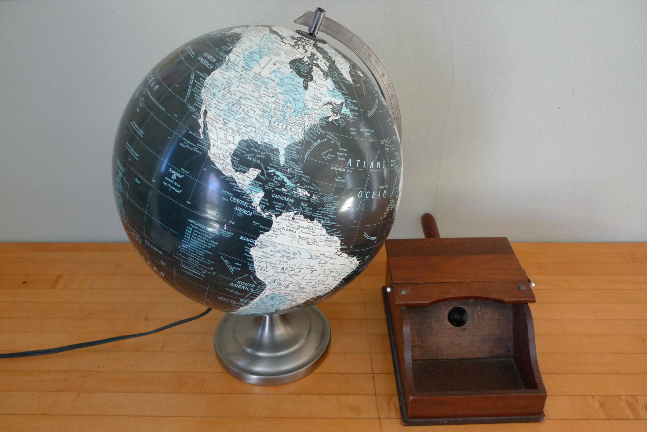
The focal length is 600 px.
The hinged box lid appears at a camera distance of 74.7 centimetres.
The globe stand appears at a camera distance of 74.8 centimetres.
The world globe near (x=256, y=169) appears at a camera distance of 55.1 centimetres.
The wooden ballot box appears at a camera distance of 74.5 centimetres.
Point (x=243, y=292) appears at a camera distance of 61.2 centimetres.
